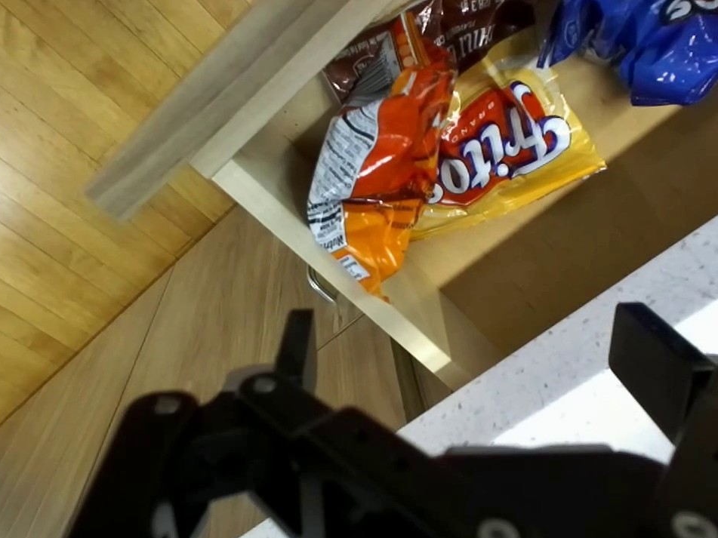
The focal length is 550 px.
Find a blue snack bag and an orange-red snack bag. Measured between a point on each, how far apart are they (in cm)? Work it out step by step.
Blue snack bag: pixel (673, 42), depth: about 25.1 cm
Orange-red snack bag: pixel (374, 179), depth: about 23.6 cm
Offset in the image plane: about 15.0 cm
Depth offset = 25.1 - 23.6 = 1.5 cm
Distance = sqrt(offset in the image plane^2 + depth offset^2) = sqrt(15.0^2 + 1.5^2) = 15.1 cm
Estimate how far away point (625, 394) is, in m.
0.220
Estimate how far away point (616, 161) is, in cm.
32.6
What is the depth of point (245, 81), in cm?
19.7
